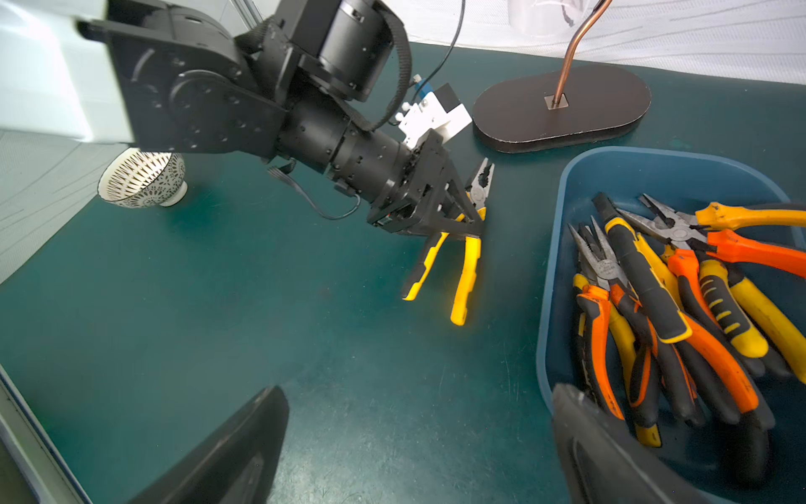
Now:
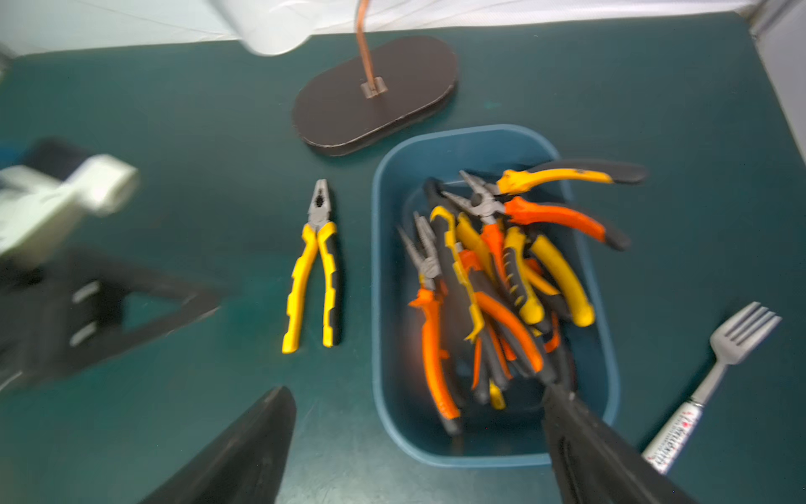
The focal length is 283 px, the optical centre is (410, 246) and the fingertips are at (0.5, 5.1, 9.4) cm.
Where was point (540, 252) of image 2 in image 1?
[741, 296]
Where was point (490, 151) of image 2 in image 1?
[687, 182]
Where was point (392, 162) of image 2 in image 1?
[581, 163]
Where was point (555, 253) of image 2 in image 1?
[767, 302]
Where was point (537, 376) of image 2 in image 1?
[743, 419]
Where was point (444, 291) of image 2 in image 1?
[616, 297]
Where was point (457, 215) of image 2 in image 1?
[636, 233]
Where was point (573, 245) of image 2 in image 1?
[797, 298]
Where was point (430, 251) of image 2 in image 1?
[608, 254]
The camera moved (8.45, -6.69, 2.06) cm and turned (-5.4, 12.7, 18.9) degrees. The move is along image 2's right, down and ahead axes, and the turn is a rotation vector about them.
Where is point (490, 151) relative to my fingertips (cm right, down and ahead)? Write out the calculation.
In image 1: (687, 182)
Lens distortion: small
Without the rotation = (687, 182) rotated by (5.4, -12.7, -18.9) degrees = (560, 99)
Parallax in x = 560 - 490 = 70 px
Pixels from centre = 560 - 410 = 150 px
Depth = (focal length × move right - pixels from centre × move ahead) / parallax = (283 × 8.45 - 150 × 2.06) / 70 = (2391.35 - 309) / 70 = 2082.35 / 70 = 29.7 cm
Right of the camera ≈ 8.4 cm
Down from the camera ≈ -9.3 cm
Offset = (right, down, depth) - fingertips = (8.4, -9.3, 29.7) - (0.5, 5.1, 9.4) = (7.9, -14.4, 20.3) cm
Would closing now pinch that exact spot? no
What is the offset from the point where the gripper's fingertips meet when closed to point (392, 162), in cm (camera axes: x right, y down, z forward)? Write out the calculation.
In image 1: (581, 163)
Lens distortion: small
Without the rotation = (581, 163) rotated by (5.4, -12.7, -18.9) degrees = (473, 103)
Parallax in x = 473 - 392 = 81 px
Pixels from centre = 473 - 410 = 63 px
Depth = (focal length × move right - pixels from centre × move ahead) / parallax = (283 × 8.45 - 63 × 2.06) / 81 = (2391.35 - 129.78) / 81 = 2261.57 / 81 = 27.9 cm
Right of the camera ≈ -1.8 cm
Down from the camera ≈ -7.7 cm
Offset = (right, down, depth) - fingertips = (-1.8, -7.7, 27.9) - (0.5, 5.1, 9.4) = (-2.3, -12.8, 18.5) cm
Would closing now pinch that exact spot? no
